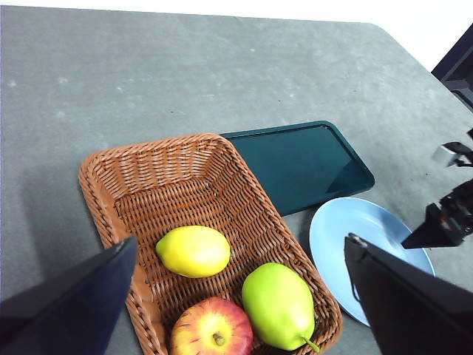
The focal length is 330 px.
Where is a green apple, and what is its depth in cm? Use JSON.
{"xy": [278, 305], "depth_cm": 32.4}
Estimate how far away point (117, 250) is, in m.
0.11
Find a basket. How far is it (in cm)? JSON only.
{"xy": [148, 173], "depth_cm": 43.2}
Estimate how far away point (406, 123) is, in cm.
77.7
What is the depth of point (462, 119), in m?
0.89
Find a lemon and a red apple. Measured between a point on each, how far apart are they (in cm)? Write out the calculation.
Lemon: at (193, 251), depth ≈ 34.8 cm
Red apple: at (212, 327), depth ≈ 29.6 cm
Offset across the image ≈ 6.0 cm
Depth offset = 34.8 − 29.6 = 5.2 cm
Total distance = √(offset across the image² + depth offset²) = √(6.0² + 5.2²) = 7.9 cm
